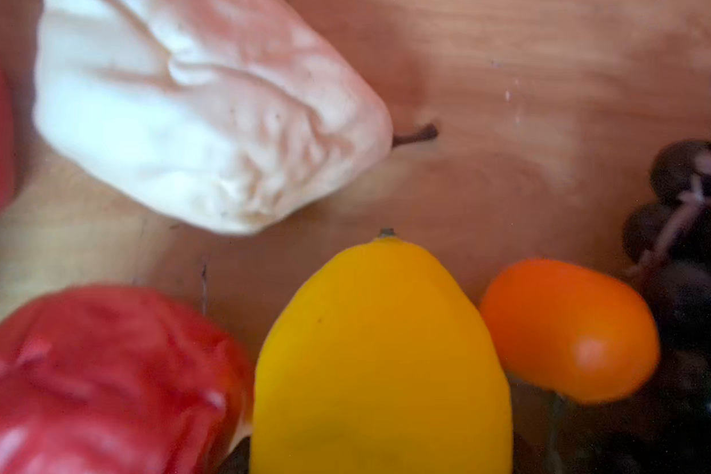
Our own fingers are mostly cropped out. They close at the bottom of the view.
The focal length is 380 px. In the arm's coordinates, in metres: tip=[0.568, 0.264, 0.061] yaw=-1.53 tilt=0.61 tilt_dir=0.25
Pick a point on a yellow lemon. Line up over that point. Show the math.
Yellow lemon: at (380, 407)
Where the gripper would land: (376, 453)
Gap right in the image ≈ 0.005 m
Gap up in the image ≈ 0.017 m
Image right, in the arm's axes = (cos(yaw), sin(yaw)) = (cos(-1.53), sin(-1.53)) = (0.041, -0.999)
Image up, in the arm's axes = (-sin(yaw), cos(yaw)) = (0.999, 0.041)
Move = gap right × image right + gap up × image up = 0.005 × (0.041, -0.999) + 0.017 × (0.999, 0.041) = (0.017, -0.004) m
Goal = tip + move = (0.568, 0.264) + (0.017, -0.004) = (0.585, 0.260) m
Distance to move = √(0.017² + (-0.004)²) = 0.017 m
Lined up already (within 0.02 m)? 0.017 < 0.02, so yes
